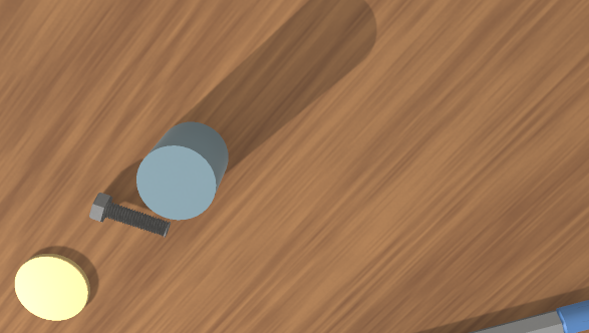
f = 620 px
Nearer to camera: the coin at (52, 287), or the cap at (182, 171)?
the cap
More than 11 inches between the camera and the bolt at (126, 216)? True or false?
false
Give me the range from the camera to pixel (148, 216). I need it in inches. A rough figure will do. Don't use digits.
seven inches
